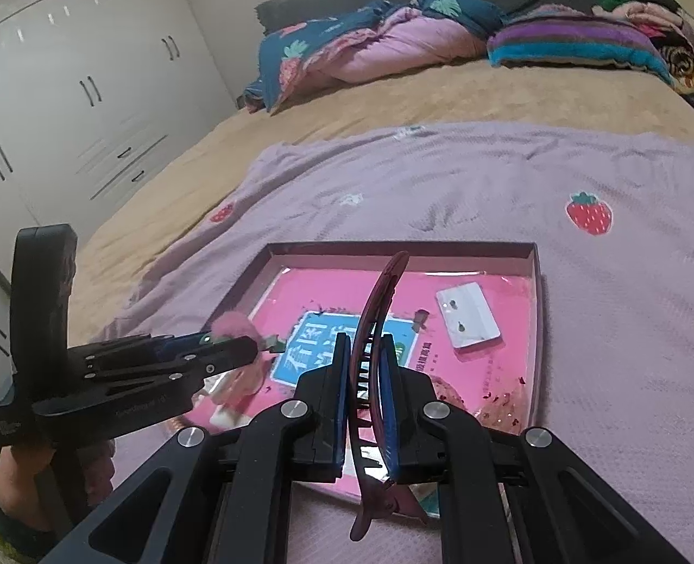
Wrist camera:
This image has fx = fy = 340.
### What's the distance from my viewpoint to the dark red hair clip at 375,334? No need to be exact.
12 cm

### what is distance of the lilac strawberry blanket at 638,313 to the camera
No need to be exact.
20 cm

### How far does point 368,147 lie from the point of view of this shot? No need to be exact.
57 cm

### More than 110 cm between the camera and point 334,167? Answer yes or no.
no

